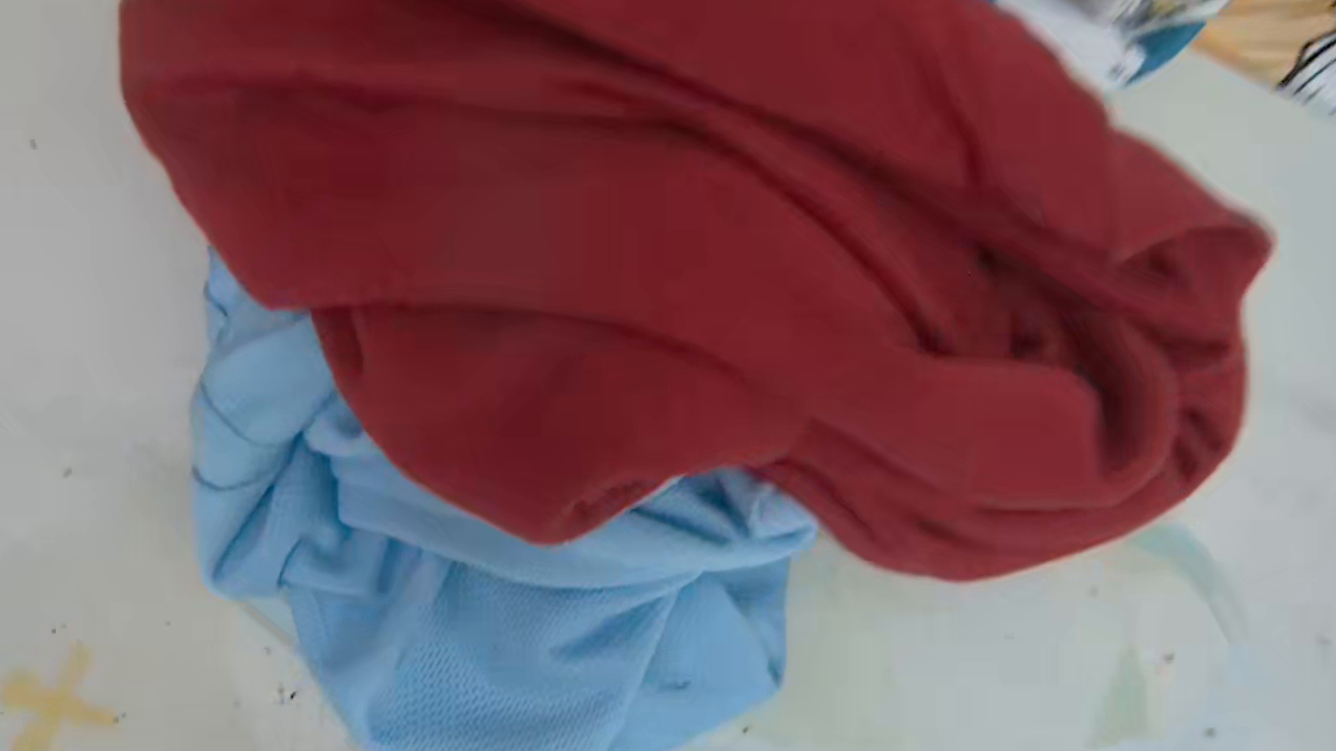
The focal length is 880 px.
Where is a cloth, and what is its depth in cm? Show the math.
Position in the image: (520, 656)
Endpoints: (192, 462), (764, 701)
Span in the image = √((764 − 192)² + (701 − 462)²) = 620 px
Actual span ≈ 13.4 cm
Distance from the camera = focal length × actual span / span in the image = 880 × 13.4 / 620 = 19.0 cm
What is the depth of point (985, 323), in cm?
16.6
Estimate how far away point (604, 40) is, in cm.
13.7
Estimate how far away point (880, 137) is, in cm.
14.8
